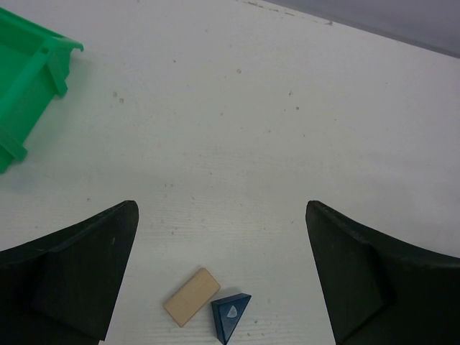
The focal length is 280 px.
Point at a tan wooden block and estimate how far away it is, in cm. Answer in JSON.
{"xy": [197, 291], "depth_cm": 30.8}
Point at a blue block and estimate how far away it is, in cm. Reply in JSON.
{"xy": [228, 308], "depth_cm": 29.9}
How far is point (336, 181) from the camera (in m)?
0.430
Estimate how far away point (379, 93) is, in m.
0.521
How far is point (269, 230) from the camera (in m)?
0.371
